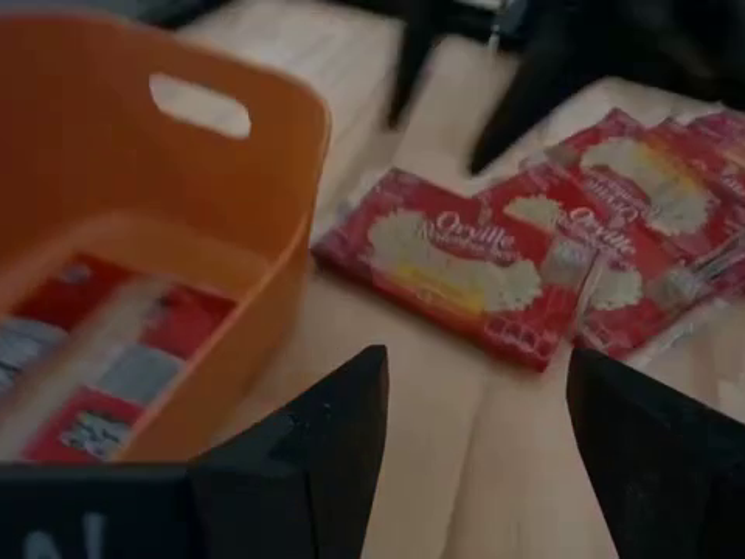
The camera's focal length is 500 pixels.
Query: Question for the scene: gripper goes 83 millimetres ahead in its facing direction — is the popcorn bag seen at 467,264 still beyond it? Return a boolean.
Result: true
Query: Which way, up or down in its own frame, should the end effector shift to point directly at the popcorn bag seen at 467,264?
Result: down
